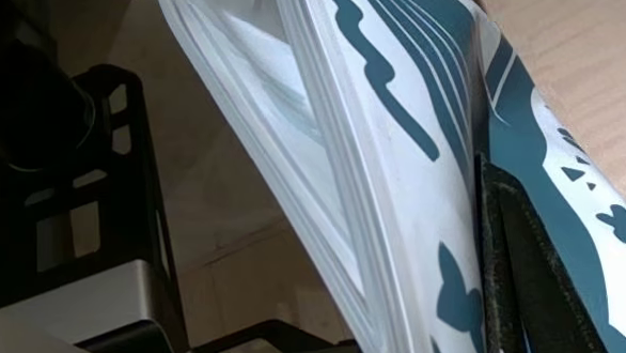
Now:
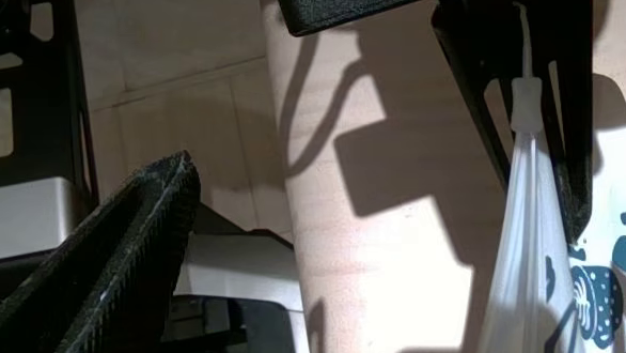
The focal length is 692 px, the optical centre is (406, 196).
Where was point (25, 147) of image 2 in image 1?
[109, 243]
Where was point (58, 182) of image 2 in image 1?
[138, 264]
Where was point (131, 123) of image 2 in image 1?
[225, 277]
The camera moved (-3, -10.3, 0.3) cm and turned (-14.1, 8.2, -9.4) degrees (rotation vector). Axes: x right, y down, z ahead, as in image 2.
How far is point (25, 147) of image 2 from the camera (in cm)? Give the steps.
In image 1: (109, 243)
Lens distortion: small
With the camera's turn undone = (109, 243) rotated by (14.1, -8.2, 9.4) degrees = (-15, 5)
Disparity in y = 5 − 147 = -142 px
Pixels from centre = 5 − 196 = -191 px
Depth = (focal length × move down − pixels from centre × move ahead) / disparity = (692 × (-10.3) − (-191) × 0.3) / (-142) = (-7127.6 − (-57.3)) / (-142) = -7070.3 / (-142) = 49.8 cm
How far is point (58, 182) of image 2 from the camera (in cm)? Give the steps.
In image 1: (138, 264)
Lens distortion: small
With the camera's turn undone = (138, 264) rotated by (14.1, -8.2, 9.4) degrees = (18, 34)
Disparity in y = 34 − 182 = -148 px
Pixels from centre = 34 − 196 = -162 px
Depth = (focal length × move down − pixels from centre × move ahead) / disparity = (692 × (-10.3) − (-162) × 0.3) / (-148) = (-7127.6 − (-48.6)) / (-148) = -7079 / (-148) = 47.8 cm
